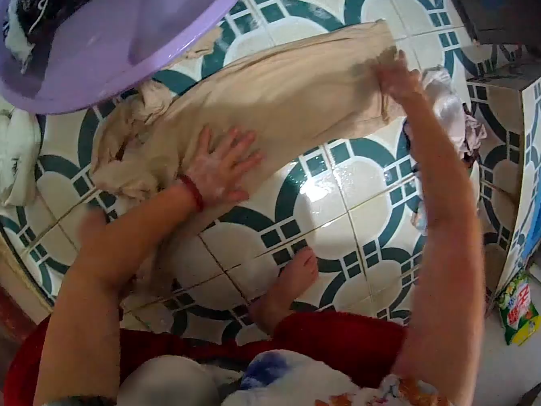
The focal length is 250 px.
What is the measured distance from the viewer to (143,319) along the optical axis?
1.726 ft

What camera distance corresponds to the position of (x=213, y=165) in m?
0.40

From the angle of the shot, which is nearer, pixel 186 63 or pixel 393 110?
pixel 186 63

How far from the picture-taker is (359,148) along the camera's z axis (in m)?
0.46

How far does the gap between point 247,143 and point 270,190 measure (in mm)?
103

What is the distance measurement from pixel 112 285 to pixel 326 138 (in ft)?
1.37

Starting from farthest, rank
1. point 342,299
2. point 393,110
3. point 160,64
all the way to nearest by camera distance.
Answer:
point 342,299 > point 393,110 > point 160,64

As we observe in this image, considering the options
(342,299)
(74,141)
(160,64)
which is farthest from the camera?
(342,299)

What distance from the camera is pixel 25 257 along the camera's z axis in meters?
0.41

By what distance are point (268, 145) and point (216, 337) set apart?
49.2 cm

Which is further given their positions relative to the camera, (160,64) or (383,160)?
(383,160)

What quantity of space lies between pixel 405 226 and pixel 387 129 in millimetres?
250

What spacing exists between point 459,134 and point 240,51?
473mm

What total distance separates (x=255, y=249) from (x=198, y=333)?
12.48 inches

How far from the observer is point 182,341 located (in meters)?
0.40

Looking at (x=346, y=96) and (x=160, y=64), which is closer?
(x=160, y=64)

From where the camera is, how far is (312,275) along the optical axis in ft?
1.76

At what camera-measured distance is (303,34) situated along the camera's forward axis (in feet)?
1.21

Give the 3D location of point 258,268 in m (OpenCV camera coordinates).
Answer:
(-0.025, 0.143, 0.533)

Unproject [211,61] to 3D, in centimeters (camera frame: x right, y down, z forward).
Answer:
(-9.6, -24.4, 36.6)

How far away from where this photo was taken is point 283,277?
0.52 m

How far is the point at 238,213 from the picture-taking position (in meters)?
0.48

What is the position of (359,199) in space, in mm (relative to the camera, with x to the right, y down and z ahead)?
(190, -8, 506)
